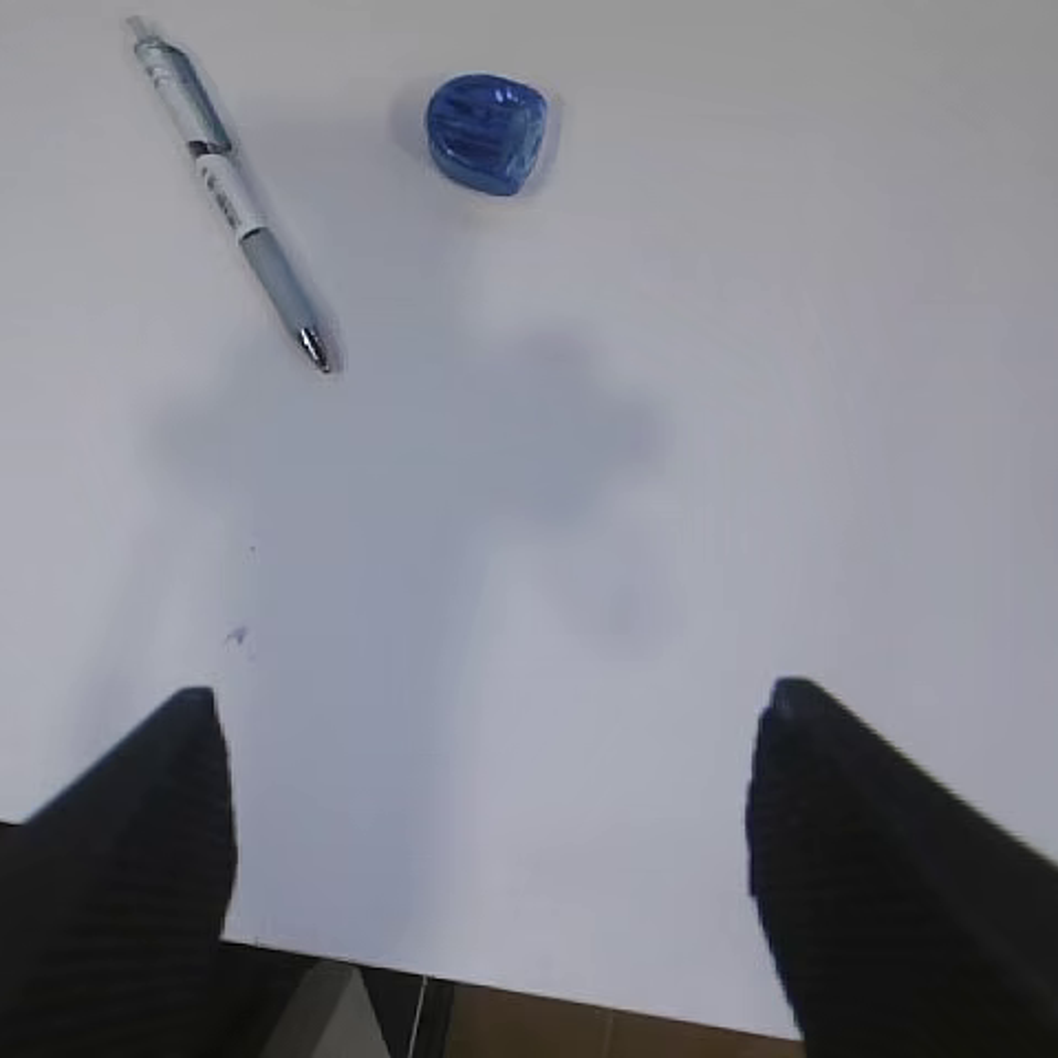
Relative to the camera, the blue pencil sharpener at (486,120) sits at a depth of 38.0cm.
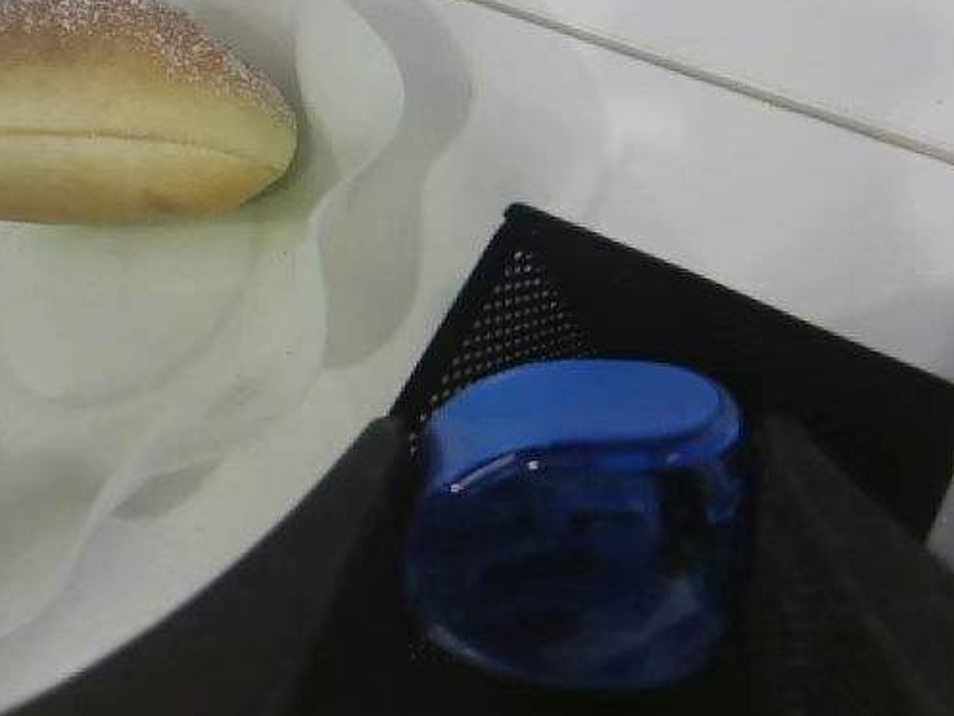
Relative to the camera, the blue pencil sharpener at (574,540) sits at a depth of 10.0cm.
